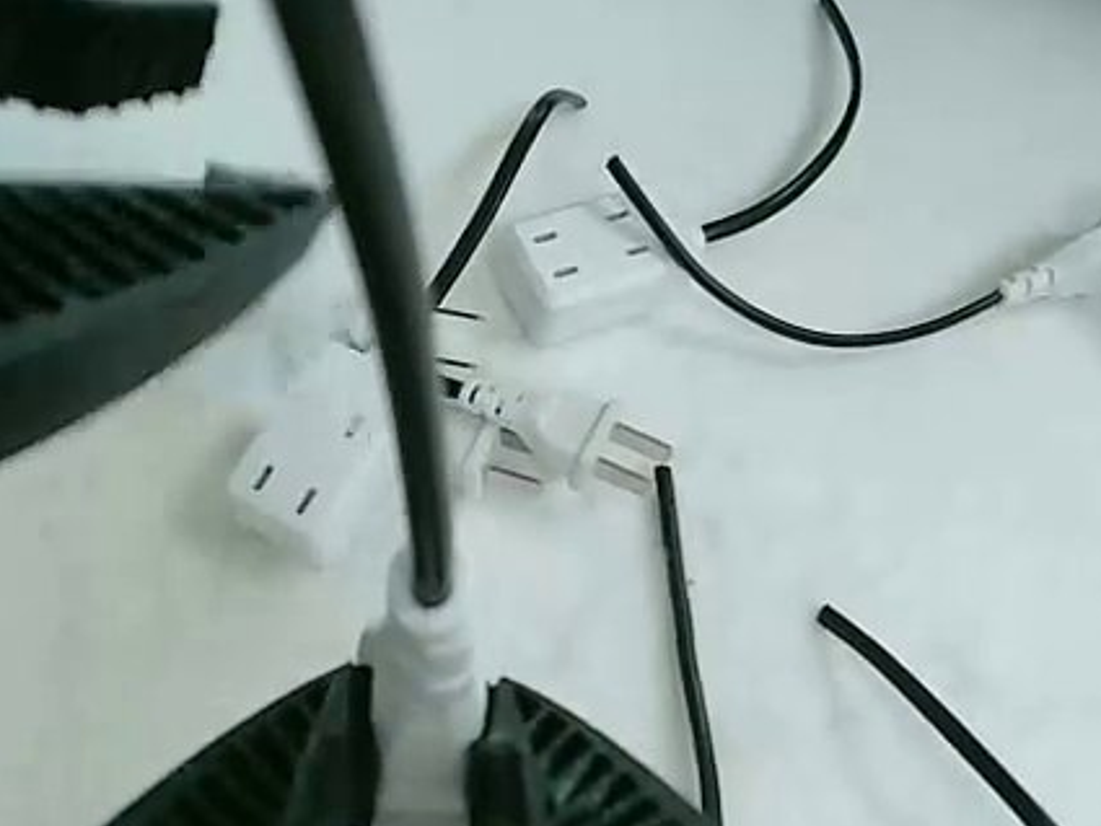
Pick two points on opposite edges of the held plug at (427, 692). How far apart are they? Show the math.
Real size ~ 1.2 cm
Edge pixels: (374, 696), (485, 688)
Size in pixels = sqrt((485 - 374)**2 + (696 - 688)**2) = 111 px
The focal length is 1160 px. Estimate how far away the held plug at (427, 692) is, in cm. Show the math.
Distance = focal length * real size / size in pixels = 1160 * 1.2 / 111 = 12.5 cm
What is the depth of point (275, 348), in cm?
30.4
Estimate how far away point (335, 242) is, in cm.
31.4
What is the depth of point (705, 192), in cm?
33.9
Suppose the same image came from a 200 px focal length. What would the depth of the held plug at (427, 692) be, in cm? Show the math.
Distance = focal length * real size / size in pixels = 200 * 1.2 / 111 = 2.2 cm
